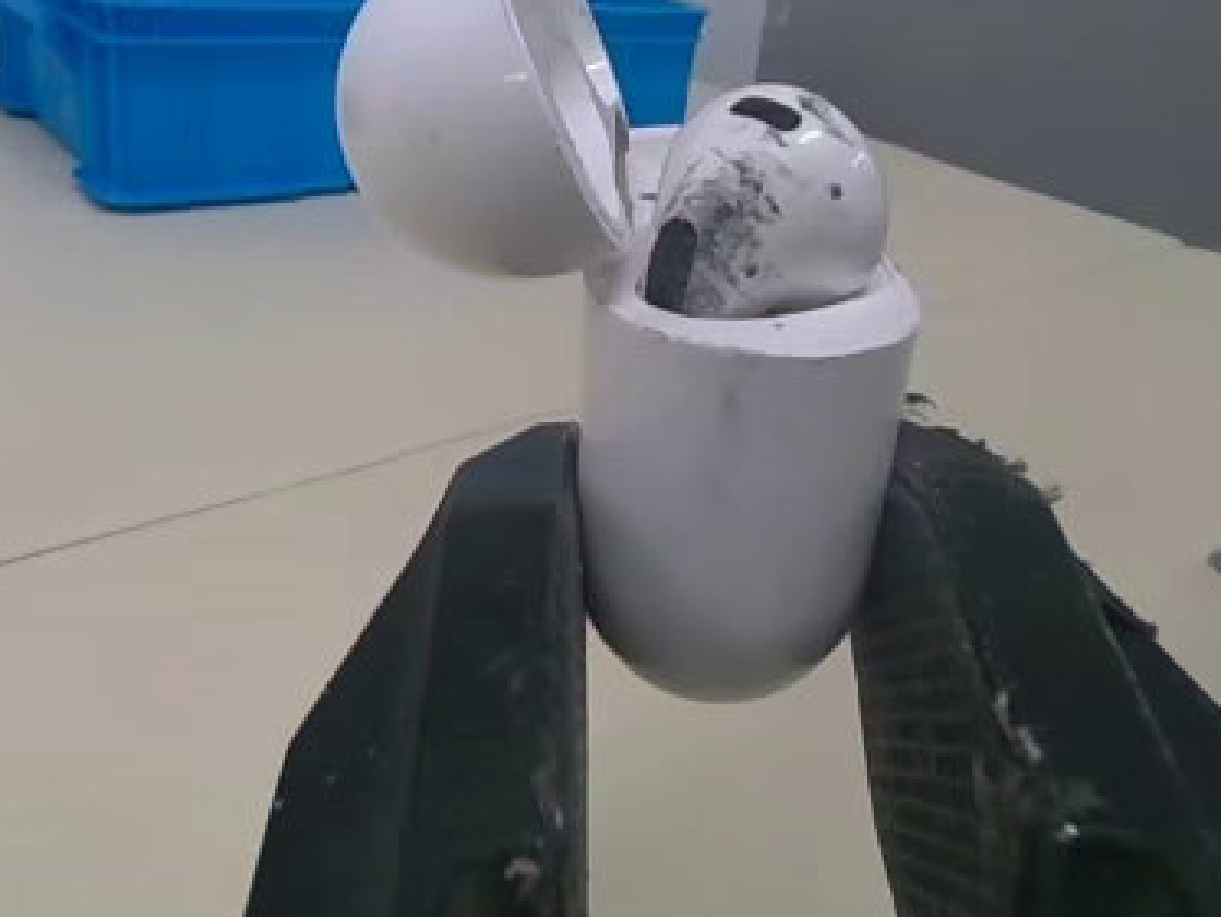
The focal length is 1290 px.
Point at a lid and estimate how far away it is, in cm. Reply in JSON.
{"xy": [482, 103], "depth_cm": 7.0}
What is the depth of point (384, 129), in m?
0.072
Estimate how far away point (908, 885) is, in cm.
7.4
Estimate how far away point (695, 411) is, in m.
0.073
